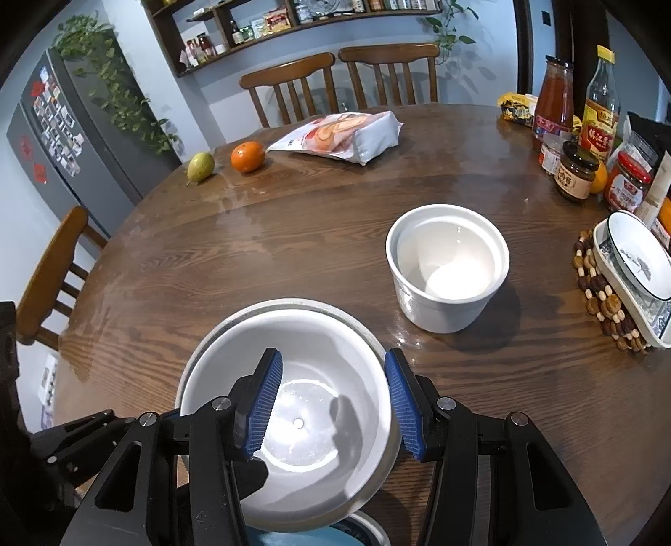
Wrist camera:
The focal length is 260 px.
How far does the camera sit from the spot at (248, 326) in centimetres?

14.4

Find a pear. Give the pixel, then the depth in centimetres.

(200, 166), 42.4 centimeters

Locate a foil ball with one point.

Foil ball not found.

At what distance from the camera does the snack bag at (344, 136) appear in centimetres?

30.7

